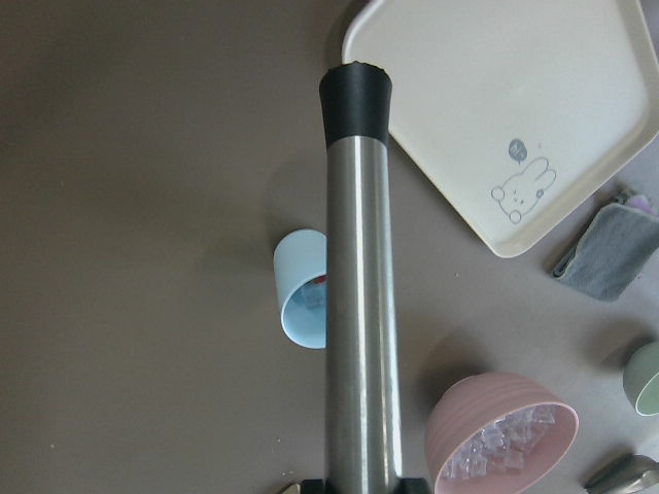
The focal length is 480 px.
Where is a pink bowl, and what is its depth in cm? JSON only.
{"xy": [481, 398], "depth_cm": 55.1}
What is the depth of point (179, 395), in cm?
50.1
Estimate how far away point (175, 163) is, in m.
0.369
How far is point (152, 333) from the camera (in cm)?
44.9
